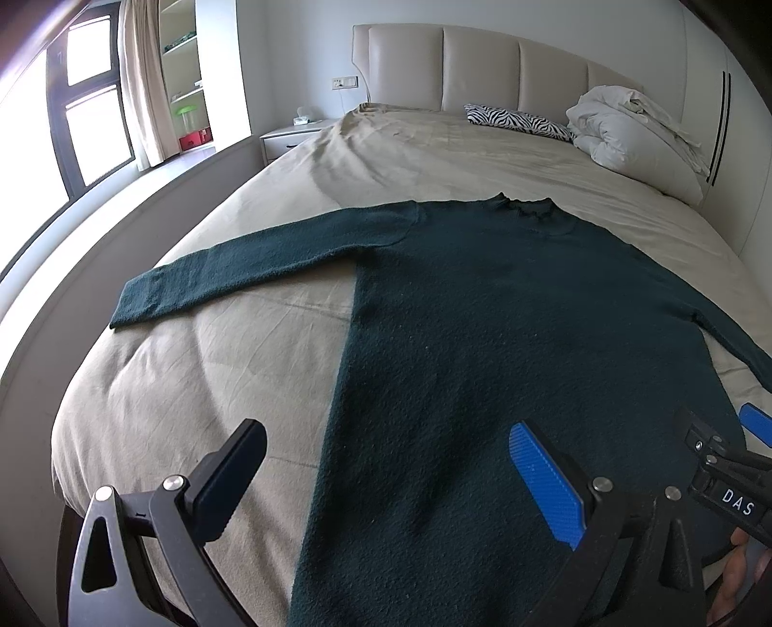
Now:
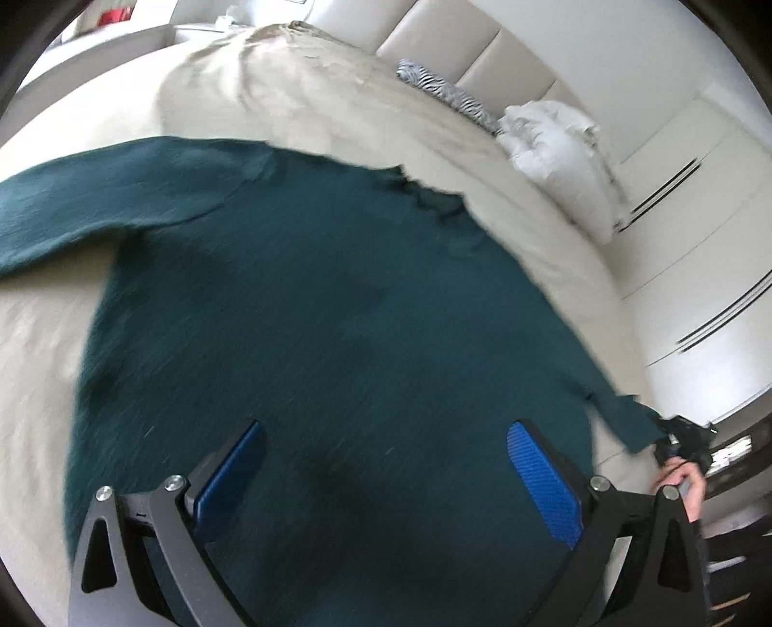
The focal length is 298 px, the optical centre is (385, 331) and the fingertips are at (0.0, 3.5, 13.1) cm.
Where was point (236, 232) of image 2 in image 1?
[420, 247]
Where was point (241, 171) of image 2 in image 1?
[406, 219]
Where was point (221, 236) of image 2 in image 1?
[413, 250]
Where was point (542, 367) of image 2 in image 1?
[643, 300]
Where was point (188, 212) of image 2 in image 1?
[389, 241]
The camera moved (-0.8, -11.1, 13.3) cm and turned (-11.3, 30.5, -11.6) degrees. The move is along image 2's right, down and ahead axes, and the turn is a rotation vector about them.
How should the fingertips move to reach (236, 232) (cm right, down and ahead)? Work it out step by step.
Same point in image 1: (420, 247)
Lens distortion: too large to triangulate
Depth by eye ≈ 17.9 cm
Right of the camera ≈ -10.4 cm
Down from the camera ≈ -6.8 cm
From the fingertips = (right, down, depth) - fingertips = (-10.4, -6.8, 17.9) - (0.0, 3.5, 13.1) = (-10.4, -10.3, 4.8) cm
Between the fingers? no
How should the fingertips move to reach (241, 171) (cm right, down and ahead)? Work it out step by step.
Same point in image 1: (406, 219)
Lens distortion: too large to triangulate
Depth by eye ≈ 20.5 cm
Right of the camera ≈ -12.3 cm
Down from the camera ≈ -13.6 cm
From the fingertips = (right, down, depth) - fingertips = (-12.3, -13.6, 20.5) - (0.0, 3.5, 13.1) = (-12.3, -17.1, 7.4) cm
Between the fingers? no
